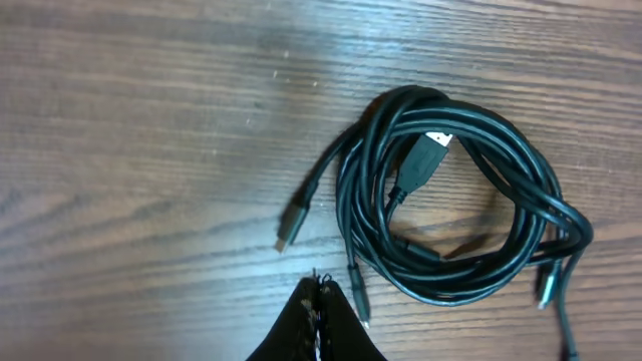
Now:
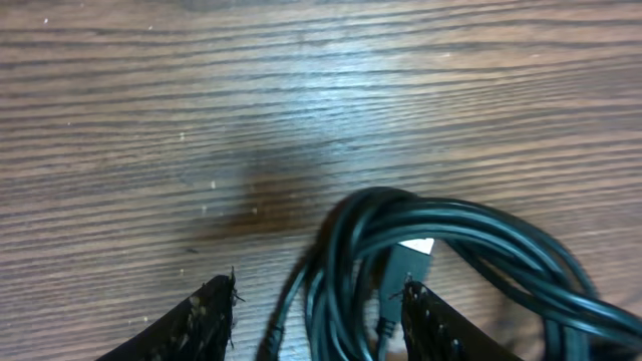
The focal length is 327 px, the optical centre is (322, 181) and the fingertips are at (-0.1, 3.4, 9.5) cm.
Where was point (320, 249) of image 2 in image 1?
[362, 126]
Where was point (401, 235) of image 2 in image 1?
[429, 126]
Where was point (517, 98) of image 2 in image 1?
[560, 35]
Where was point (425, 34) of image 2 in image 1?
out of view
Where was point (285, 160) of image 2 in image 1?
[348, 47]
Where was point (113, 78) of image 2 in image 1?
out of view
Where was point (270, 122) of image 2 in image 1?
[344, 10]
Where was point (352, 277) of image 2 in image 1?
[383, 150]
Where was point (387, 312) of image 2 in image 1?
[402, 183]
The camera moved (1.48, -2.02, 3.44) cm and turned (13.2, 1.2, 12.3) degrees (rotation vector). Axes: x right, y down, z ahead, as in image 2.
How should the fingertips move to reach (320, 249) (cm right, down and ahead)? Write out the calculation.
Same point in image 1: (362, 126)
Lens distortion: small
With the camera's turn undone = (362, 126) rotated by (-13.2, -1.2, -12.3) degrees = (350, 195)
Parallax in y = 195 − 249 = -54 px
Pixels from centre = 195 − 181 = 14 px
Depth = (focal length × move down − pixels from centre × move ahead) / parallax = (327 × (-2.02) − 14 × 3.44) / (-54) = (-660.54 − 48.16) / (-54) = -708.7 / (-54) = 13.1 cm
Right of the camera = (x − centre x) × depth / focal length = (320 − 322) × 13.1 / 327 = -0.1 cm
Down from the camera = (y − centre y) × depth / focal length = (249 − 181) × 13.1 / 327 = 2.7 cm
Offset = (right, down, depth) − fingertips = (-0.1, 2.7, 13.1) − (-0.1, 3.4, 9.5) = (0.0, -0.7, 3.6) cm
Would closing now pinch that exact spot? no
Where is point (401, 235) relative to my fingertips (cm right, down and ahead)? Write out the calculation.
Same point in image 1: (429, 126)
Lens distortion: small
With the camera's turn undone = (429, 126) rotated by (-13.2, -1.2, -12.3) degrees = (414, 181)
Parallax in y = 181 − 235 = -54 px
Pixels from centre = 181 − 181 = 0 px
Depth = (focal length × move down − pixels from centre × move ahead) / parallax = (327 × (-2.02) − 0 × 3.44) / (-54) = (-660.54 − 0) / (-54) = -660.54 / (-54) = 12.2 cm
Right of the camera = (x − centre x) × depth / focal length = (401 − 322) × 12.2 / 327 = 2.9 cm
Down from the camera = (y − centre y) × depth / focal length = (235 − 181) × 12.2 / 327 = 2.0 cm
Offset = (right, down, depth) − fingertips = (2.9, 2.0, 12.2) − (-0.1, 3.4, 9.5) = (3.0, -1.4, 2.7) cm
Would closing now pinch that exact spot? no
